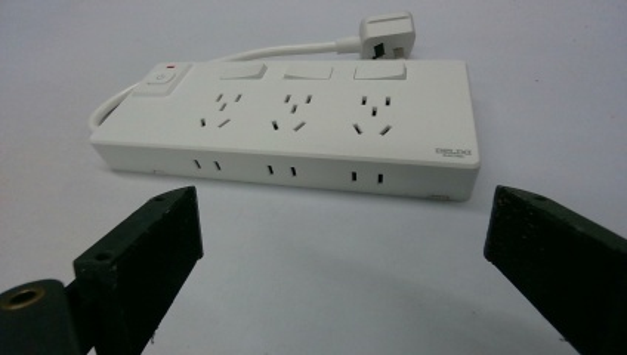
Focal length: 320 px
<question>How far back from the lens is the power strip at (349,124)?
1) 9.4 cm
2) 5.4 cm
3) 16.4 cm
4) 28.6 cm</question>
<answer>3)</answer>
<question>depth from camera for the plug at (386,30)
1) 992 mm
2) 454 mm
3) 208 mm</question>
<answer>3)</answer>
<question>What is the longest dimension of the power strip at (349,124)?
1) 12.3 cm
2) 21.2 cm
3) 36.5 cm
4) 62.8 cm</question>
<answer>2)</answer>
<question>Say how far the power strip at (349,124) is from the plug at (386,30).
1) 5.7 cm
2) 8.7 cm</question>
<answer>2)</answer>
